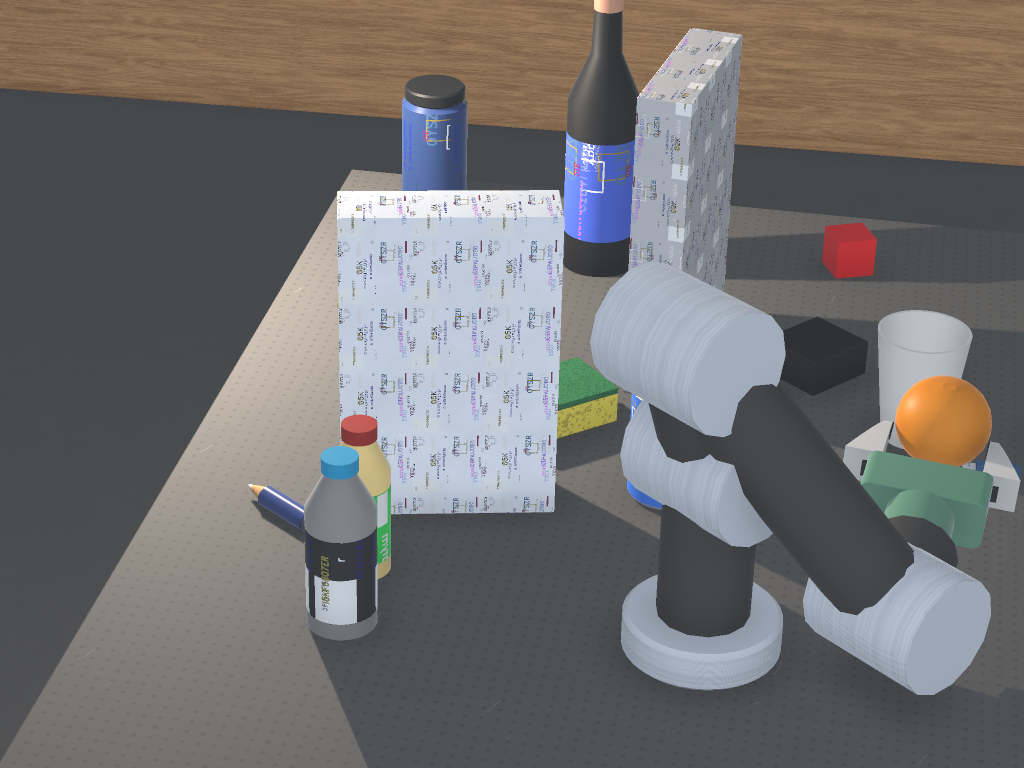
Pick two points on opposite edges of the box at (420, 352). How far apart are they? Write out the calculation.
True span ≈ 18.6 cm
Edges: (339, 352), (559, 352)
Span in the image = 559 − 339 = 220 px
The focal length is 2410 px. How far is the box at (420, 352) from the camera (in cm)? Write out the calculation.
Distance from the camera = focal length × true span ÷ span in the image = 2410 × 18.6 ÷ 220 = 203.8 cm
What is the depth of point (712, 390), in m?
1.740
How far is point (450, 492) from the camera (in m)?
2.105
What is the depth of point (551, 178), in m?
4.673
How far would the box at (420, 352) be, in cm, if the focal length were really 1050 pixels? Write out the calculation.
Distance from the camera = focal length × true span ÷ span in the image = 1050 × 18.6 ÷ 220 = 88.8 cm
